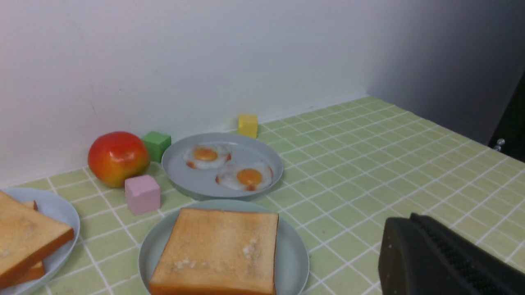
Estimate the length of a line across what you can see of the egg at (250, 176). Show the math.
Real size ≈ 9.0 cm
Edge pixels: (215, 179), (273, 175)
Size in the image = √((273 − 215)² + (179 − 175)²) = 58 px
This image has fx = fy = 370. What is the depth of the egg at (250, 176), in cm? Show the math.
Depth = focal length × real size ÷ size in the image = 370 × 9.0 ÷ 58 = 57.4 cm
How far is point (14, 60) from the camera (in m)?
0.44
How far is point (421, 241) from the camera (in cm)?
9.4
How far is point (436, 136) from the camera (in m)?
0.81
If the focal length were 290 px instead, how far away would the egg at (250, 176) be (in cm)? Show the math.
Depth = focal length × real size ÷ size in the image = 290 × 9.0 ÷ 58 = 45.0 cm
